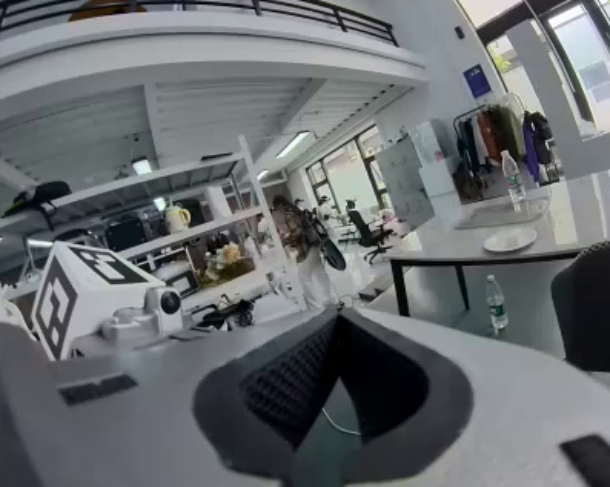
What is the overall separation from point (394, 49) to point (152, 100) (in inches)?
124.91

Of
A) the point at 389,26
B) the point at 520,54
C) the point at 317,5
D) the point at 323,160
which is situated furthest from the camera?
the point at 323,160

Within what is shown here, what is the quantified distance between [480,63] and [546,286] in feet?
10.514

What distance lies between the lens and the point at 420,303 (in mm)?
1728

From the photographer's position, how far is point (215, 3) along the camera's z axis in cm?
157.6

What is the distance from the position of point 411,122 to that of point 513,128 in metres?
1.860

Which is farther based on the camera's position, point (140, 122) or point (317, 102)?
point (317, 102)

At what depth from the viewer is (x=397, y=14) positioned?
265.1 centimetres

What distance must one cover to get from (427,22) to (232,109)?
349.1 cm

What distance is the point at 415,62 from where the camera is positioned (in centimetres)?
265.8

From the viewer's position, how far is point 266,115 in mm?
3225

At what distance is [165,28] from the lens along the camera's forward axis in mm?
1159

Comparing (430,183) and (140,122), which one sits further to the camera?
(430,183)

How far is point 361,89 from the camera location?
3.302 metres

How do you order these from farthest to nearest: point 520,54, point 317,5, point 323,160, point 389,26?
1. point 323,160
2. point 389,26
3. point 317,5
4. point 520,54

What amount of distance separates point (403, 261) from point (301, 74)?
2.171 meters

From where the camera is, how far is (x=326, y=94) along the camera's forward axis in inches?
122.85

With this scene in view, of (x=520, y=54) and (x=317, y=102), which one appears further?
(x=317, y=102)

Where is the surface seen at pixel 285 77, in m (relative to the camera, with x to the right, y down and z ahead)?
(-0.299, -1.979, 2.354)

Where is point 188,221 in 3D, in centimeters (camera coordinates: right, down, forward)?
(-75.2, -11.7, 143.9)

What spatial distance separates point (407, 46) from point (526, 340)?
445.3 centimetres

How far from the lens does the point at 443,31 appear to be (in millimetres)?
2245

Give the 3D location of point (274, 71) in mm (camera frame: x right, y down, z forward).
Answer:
(-338, -1584, 1796)
